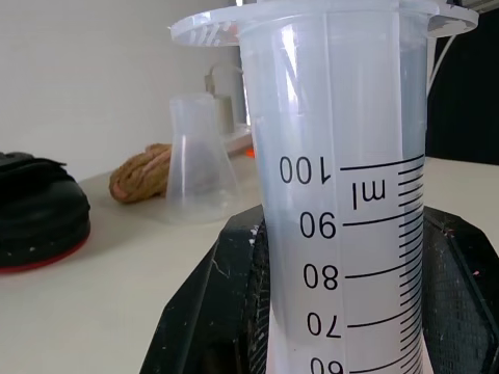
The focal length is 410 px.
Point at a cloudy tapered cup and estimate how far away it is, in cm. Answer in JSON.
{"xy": [195, 157], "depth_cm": 43.8}
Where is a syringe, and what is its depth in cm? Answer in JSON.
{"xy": [334, 193], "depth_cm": 7.6}
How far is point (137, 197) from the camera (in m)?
0.498
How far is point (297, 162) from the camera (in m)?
0.077
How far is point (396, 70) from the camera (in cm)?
7.5
